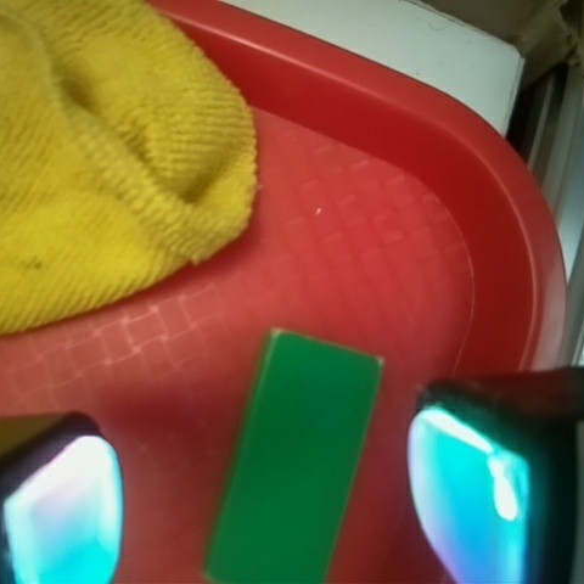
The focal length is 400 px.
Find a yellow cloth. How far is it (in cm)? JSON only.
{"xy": [83, 157], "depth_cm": 8.6}
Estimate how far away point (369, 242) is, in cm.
11.8
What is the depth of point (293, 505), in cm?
9.6
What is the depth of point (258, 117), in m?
0.118
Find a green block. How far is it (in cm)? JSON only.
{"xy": [315, 388], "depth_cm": 9.9}
